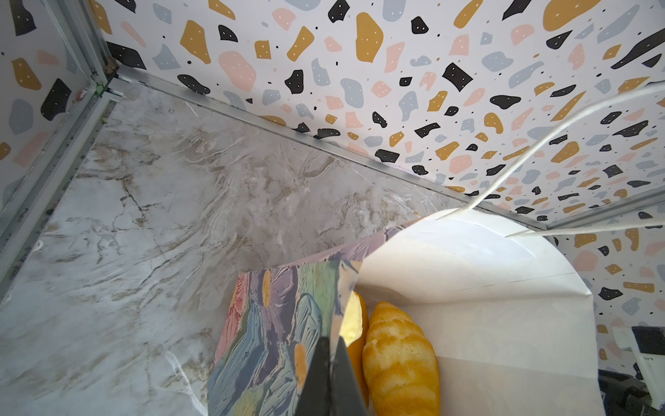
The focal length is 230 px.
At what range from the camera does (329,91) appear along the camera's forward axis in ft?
1.327

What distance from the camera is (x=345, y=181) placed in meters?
0.464

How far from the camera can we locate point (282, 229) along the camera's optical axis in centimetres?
37.3

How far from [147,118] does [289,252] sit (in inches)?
11.19

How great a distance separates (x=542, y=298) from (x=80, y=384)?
0.423 metres

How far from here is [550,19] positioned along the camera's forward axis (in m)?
0.305

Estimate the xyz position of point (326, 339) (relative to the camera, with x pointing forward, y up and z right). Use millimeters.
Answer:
(86, -42, -1)

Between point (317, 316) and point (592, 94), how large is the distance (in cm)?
58.4

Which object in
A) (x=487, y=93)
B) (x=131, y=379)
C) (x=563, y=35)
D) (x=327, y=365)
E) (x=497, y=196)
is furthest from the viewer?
(x=497, y=196)

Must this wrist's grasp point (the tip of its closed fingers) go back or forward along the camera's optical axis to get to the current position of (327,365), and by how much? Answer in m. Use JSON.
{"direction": "back", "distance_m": 0.018}

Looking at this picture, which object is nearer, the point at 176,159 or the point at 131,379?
the point at 131,379

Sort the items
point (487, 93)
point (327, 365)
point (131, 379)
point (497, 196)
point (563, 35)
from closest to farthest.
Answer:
point (327, 365)
point (131, 379)
point (563, 35)
point (487, 93)
point (497, 196)

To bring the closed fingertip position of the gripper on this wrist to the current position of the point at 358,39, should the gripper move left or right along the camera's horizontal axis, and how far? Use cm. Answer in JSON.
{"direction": "right", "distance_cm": 4.5}

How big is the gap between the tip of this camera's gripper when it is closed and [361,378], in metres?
0.134

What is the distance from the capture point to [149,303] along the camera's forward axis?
27.4 cm

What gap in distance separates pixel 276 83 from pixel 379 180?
26.4 centimetres

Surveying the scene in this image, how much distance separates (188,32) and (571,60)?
1.841 ft

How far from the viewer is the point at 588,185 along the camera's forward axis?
58.9 centimetres

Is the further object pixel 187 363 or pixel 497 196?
pixel 497 196

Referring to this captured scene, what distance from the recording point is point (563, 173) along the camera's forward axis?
0.561m

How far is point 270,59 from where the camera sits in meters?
0.361

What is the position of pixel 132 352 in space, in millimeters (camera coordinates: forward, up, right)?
(254, -136, -214)

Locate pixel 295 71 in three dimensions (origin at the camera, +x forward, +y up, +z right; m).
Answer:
(0.376, 0.223, -0.053)

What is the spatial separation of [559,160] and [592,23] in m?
0.300

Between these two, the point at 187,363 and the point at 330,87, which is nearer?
the point at 187,363

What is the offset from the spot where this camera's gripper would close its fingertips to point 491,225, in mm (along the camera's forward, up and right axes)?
(50, 47, 102)

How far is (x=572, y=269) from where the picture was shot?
154mm
